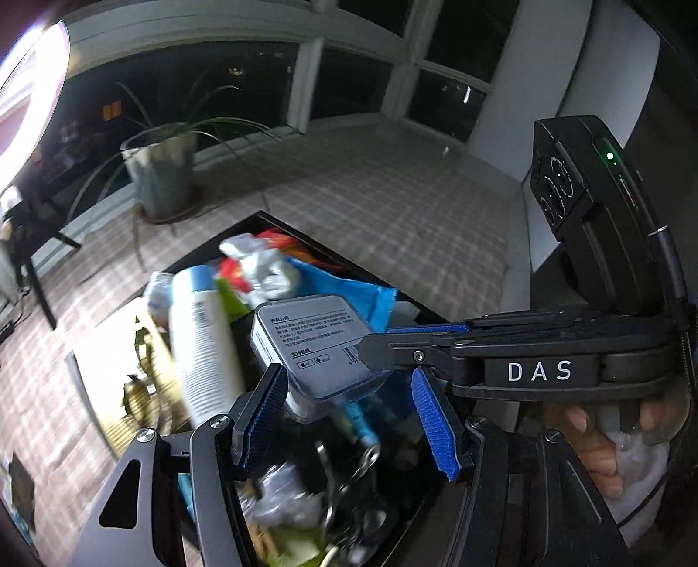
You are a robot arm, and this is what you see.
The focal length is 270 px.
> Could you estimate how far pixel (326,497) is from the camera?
Seen from the camera, pixel (326,497) lies at a depth of 5.2in.
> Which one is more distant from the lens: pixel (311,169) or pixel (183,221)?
Ranking pixel (311,169) and pixel (183,221) by depth, the farther comes out as pixel (311,169).
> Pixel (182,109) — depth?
The z-distance from the camera to pixel (182,109) is 15.2in.
